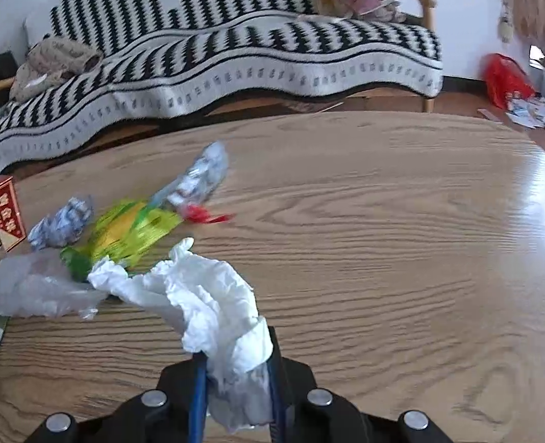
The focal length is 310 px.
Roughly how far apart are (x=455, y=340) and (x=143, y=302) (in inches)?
7.71

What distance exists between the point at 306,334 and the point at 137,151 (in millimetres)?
357

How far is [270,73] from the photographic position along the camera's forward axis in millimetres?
838

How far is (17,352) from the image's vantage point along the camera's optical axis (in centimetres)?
19.2

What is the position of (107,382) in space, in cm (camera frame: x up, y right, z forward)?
(-11.0, -11.4, 17.5)

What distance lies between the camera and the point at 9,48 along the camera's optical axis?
1096mm

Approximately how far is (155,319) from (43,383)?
11.3cm

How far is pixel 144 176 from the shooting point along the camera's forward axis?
0.359 meters

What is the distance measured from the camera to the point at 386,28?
825 millimetres

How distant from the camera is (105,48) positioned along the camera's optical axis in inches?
43.45

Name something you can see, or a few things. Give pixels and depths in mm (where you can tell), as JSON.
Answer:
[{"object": "crumpled white tissue", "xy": [205, 301], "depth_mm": 119}, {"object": "clear plastic bag", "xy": [35, 287]}, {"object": "green snack wrapper", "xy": [127, 235], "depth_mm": 217}, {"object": "crumpled blue-white wrapper", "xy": [60, 224], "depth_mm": 267}, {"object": "silver packet", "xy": [205, 174], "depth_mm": 291}]

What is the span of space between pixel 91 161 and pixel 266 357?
1.462 ft

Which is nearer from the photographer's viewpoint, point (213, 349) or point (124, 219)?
point (213, 349)

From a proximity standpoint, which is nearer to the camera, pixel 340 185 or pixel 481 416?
pixel 481 416

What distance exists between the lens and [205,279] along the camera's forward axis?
13.0cm

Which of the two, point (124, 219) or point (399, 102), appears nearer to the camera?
point (124, 219)

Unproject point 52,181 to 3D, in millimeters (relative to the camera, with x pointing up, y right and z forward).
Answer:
(74, -341, 403)

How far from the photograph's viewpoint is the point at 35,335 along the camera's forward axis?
0.205m
